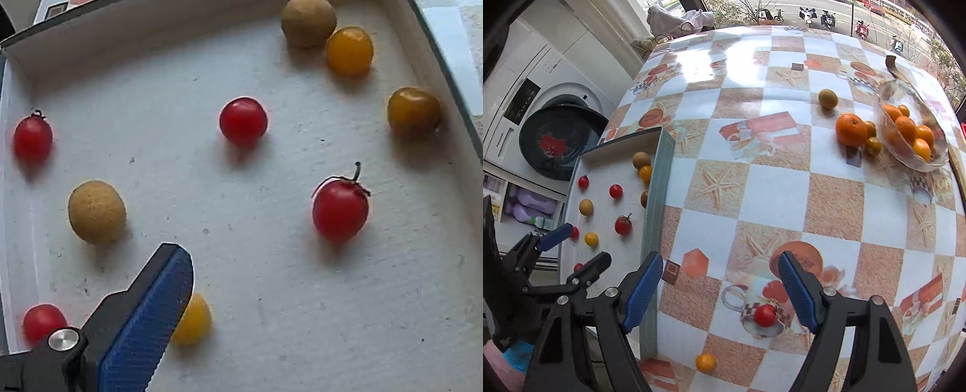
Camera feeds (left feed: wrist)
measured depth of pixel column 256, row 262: 7.1 in
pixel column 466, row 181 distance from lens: 6.3 in
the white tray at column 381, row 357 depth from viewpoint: 6.3 in
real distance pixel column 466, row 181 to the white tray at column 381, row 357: 3.1 in
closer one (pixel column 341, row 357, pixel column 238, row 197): pixel column 341, row 357
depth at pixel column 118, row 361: 3.1 in
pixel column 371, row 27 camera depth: 7.7 in
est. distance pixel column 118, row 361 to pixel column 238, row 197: 4.5 in
